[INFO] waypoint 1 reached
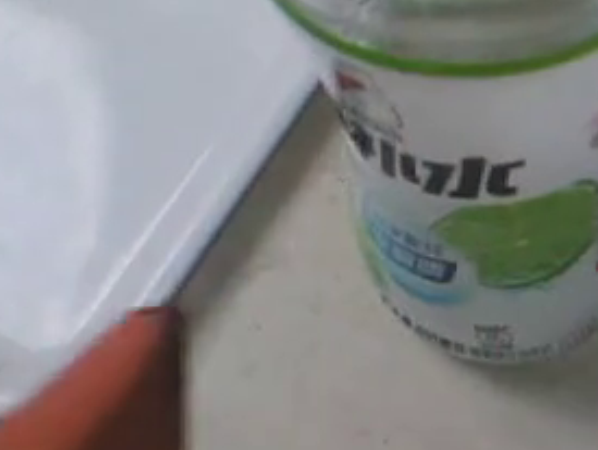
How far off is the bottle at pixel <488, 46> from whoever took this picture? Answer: Roughly 5.7 in.
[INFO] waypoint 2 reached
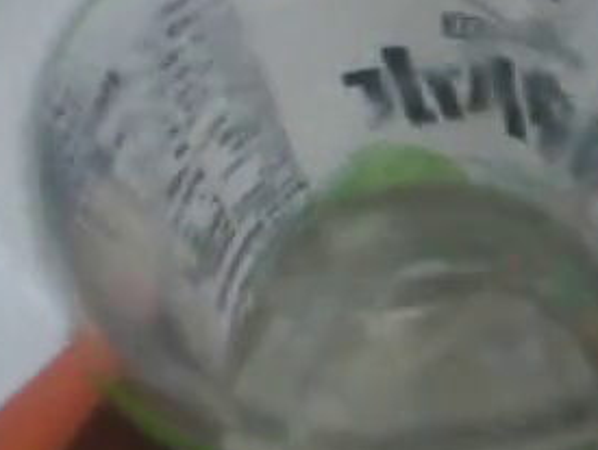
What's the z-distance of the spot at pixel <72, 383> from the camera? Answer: Roughly 4.0 in.
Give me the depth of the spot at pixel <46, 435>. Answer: Roughly 3.7 in.
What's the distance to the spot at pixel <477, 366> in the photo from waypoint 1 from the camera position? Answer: Roughly 10.7 in.
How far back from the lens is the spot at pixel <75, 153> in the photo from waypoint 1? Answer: Roughly 12.5 in.
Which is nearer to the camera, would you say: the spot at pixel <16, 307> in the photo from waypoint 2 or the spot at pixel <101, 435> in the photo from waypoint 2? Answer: The spot at pixel <101, 435> in the photo from waypoint 2.
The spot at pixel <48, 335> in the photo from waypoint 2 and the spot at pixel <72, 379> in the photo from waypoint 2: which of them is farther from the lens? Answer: The spot at pixel <48, 335> in the photo from waypoint 2.
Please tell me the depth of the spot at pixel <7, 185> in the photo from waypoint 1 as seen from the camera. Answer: Roughly 12.5 in.
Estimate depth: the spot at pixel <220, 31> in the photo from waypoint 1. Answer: Roughly 12.8 in.
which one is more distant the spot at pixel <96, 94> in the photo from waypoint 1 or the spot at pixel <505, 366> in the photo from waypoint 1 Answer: The spot at pixel <96, 94> in the photo from waypoint 1.
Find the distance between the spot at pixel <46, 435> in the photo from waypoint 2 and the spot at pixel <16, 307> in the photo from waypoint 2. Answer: Roughly 6.4 in.
